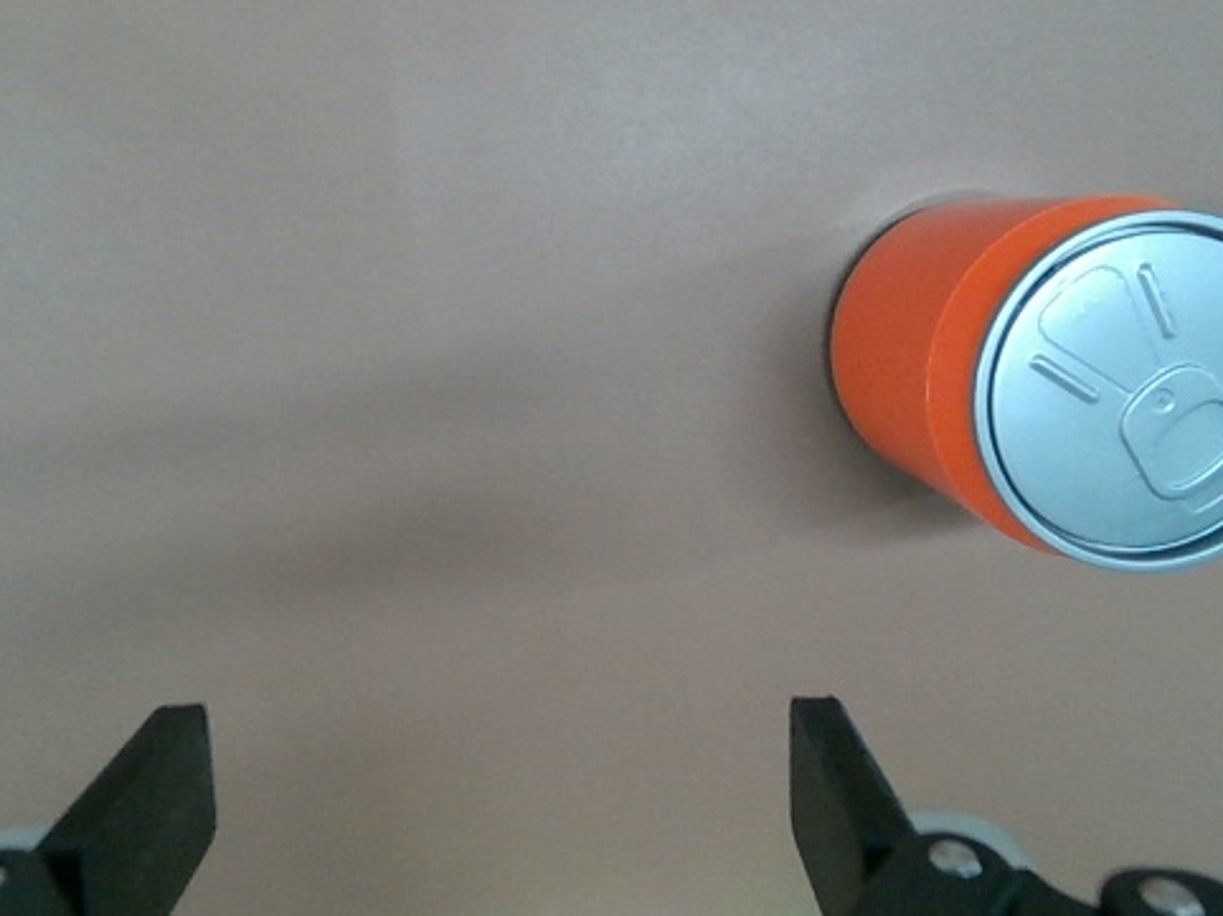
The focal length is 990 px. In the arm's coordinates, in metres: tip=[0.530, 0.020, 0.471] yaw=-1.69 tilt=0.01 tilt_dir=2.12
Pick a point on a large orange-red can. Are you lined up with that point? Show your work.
Large orange-red can: at (1105, 371)
Going straight down, the gripper lands at: (550, 356)
Offset right in the picture ≈ 0.254 m
Offset up in the picture ≈ 0.014 m
Picture right, in the arm's axes = (cos(yaw), sin(yaw)) = (cos(-1.69), sin(-1.69)) = (-0.119, -0.993)
Picture up, in the arm's axes = (-sin(yaw), cos(yaw)) = (0.993, -0.119)
Move = offset right * picture right + offset up * picture up = 0.254 * (-0.119, -0.993) + 0.014 * (0.993, -0.119) = (-0.016, -0.254) m
New position = tip + move = (0.530, 0.020) + (-0.016, -0.254) = (0.514, -0.234) m
Length of the move = sqrt((-0.016)^2 + (-0.254)^2) = 0.255 m
Lined up (within 0.02 m)? 0.255 >= 0.02, so no
